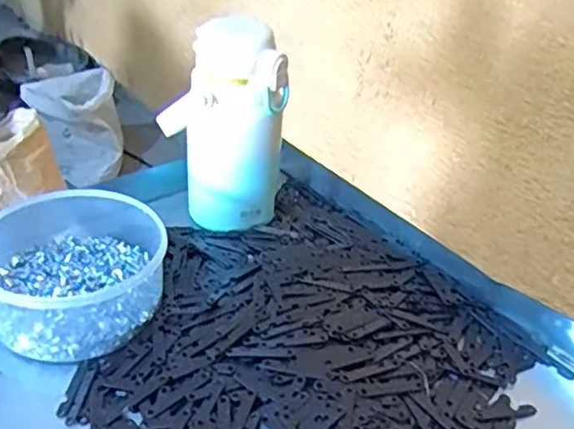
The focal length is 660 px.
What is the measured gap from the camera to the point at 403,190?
1.673m

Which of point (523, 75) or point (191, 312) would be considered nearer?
point (191, 312)

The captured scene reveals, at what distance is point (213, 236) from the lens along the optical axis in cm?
63.4

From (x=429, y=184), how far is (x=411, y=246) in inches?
39.88

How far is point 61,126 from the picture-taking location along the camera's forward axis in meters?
2.282

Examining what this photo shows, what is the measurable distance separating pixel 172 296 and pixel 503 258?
109.8 centimetres

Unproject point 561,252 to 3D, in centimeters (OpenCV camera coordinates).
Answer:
(56.0, 7.7, 135.7)

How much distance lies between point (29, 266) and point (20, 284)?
2.8 centimetres

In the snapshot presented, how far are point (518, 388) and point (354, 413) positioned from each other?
0.140 m

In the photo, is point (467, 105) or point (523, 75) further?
point (467, 105)

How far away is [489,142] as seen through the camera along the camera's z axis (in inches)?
56.19

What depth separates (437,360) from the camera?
50.9cm

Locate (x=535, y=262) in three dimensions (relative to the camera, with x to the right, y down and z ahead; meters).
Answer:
(0.533, 0.102, 1.422)

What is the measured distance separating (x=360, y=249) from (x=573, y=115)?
0.834 m

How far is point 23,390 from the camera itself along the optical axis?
0.477 meters

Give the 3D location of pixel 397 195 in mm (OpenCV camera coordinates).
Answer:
(284, -49, 1691)

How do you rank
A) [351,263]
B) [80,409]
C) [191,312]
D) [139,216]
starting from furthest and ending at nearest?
[139,216], [351,263], [191,312], [80,409]

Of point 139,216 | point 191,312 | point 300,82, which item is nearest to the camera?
point 191,312

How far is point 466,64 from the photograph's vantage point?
1417 mm

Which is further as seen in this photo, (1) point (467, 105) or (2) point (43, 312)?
(1) point (467, 105)

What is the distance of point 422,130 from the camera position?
156.5cm

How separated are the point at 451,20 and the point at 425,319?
1.037 metres

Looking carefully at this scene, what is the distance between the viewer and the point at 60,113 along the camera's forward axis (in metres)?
2.244
